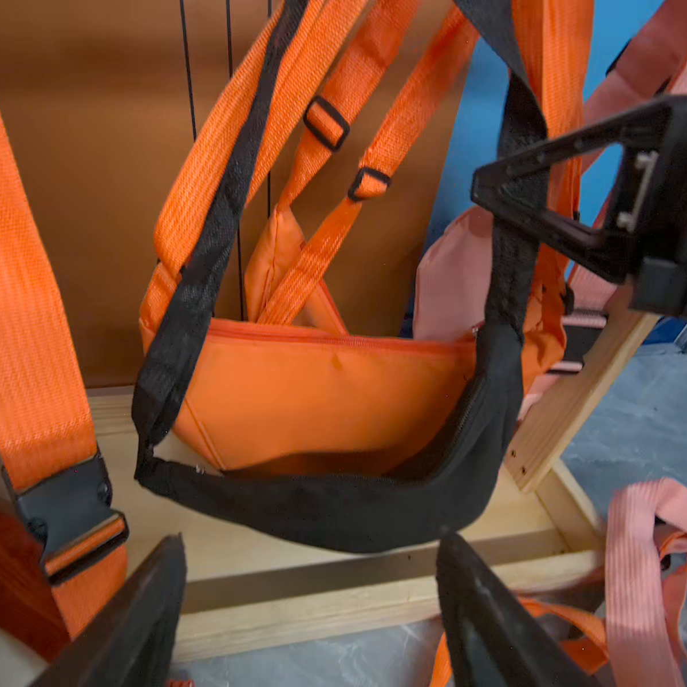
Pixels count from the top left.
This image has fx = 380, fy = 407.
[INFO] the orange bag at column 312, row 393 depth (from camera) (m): 0.290
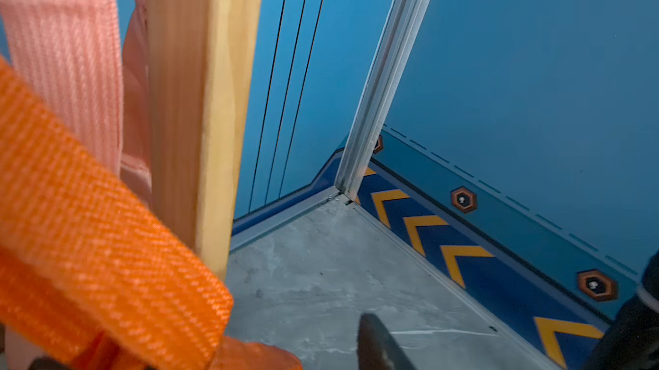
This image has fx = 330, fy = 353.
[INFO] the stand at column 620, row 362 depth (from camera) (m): 0.329
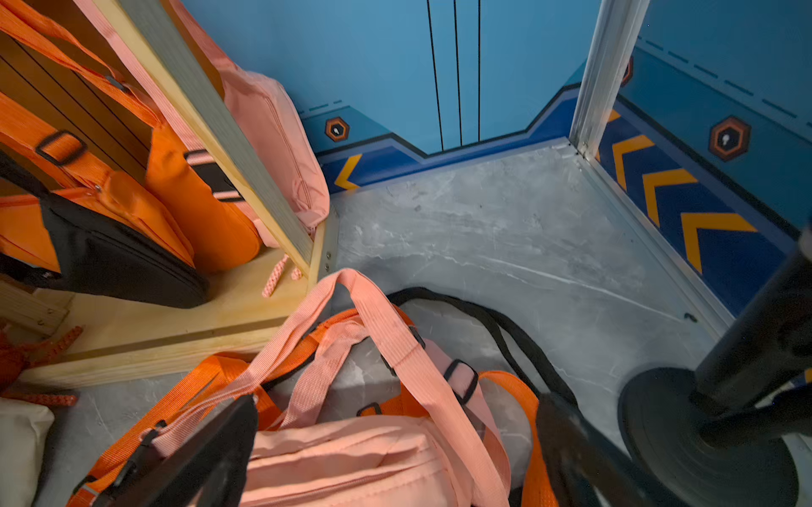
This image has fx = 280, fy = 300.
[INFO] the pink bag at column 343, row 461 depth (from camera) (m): 0.231
